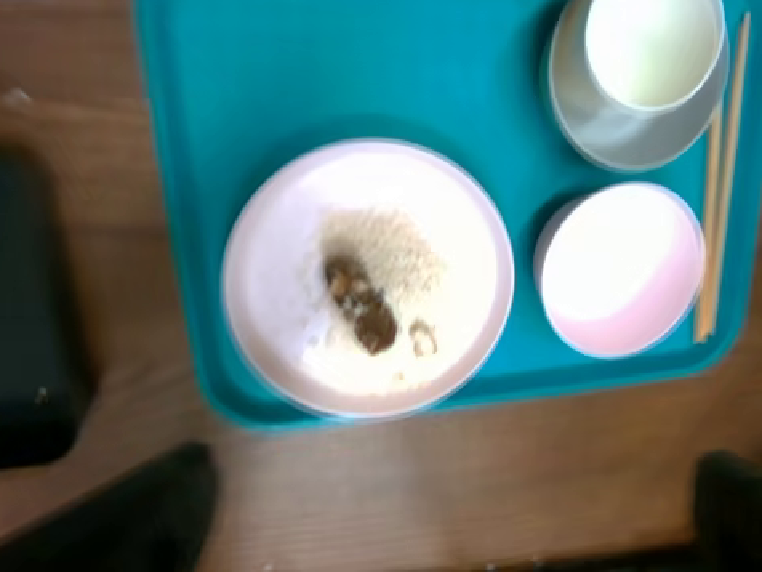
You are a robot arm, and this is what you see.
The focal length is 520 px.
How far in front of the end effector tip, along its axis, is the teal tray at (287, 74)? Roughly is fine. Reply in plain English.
The approach-axis offset between the TCP and the teal tray is 26 centimetres.
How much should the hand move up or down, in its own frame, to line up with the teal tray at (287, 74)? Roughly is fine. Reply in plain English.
The up/down offset of the teal tray at (287, 74) from the tool axis, in the gripper frame, is 5 centimetres up.
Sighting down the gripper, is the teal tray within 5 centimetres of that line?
No.
